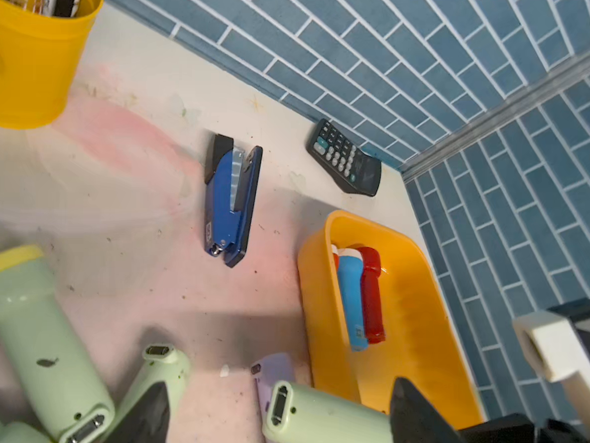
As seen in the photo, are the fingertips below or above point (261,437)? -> Above.
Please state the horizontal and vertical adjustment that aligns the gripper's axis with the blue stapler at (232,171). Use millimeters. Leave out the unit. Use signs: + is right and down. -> -54, 65
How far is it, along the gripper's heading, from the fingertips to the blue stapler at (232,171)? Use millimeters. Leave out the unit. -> 293
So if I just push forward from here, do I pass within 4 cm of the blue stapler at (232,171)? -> No.
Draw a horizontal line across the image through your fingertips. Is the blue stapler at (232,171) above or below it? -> Above.
